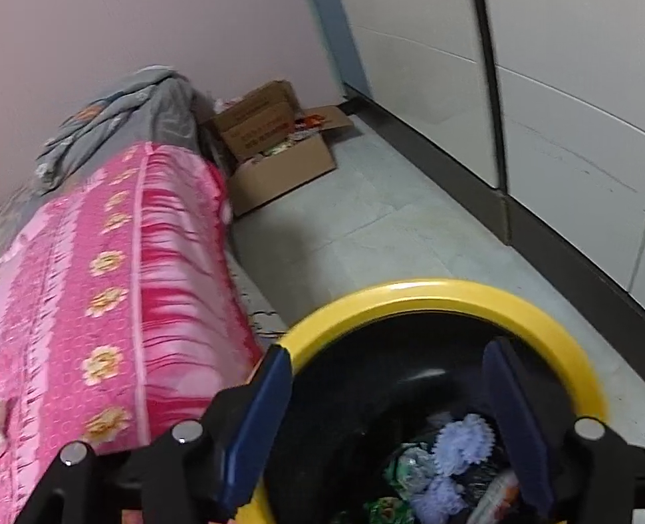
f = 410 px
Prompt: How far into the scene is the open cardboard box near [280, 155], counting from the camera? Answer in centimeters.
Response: 148.4 cm

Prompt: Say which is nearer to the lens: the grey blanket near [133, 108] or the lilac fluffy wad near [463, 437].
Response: The lilac fluffy wad

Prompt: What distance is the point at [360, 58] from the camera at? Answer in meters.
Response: 1.302 m

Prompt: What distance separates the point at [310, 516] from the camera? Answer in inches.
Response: 13.5 in

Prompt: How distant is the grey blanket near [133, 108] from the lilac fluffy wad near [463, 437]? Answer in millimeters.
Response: 1367 mm

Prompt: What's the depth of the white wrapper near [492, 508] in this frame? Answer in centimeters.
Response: 33.6 cm

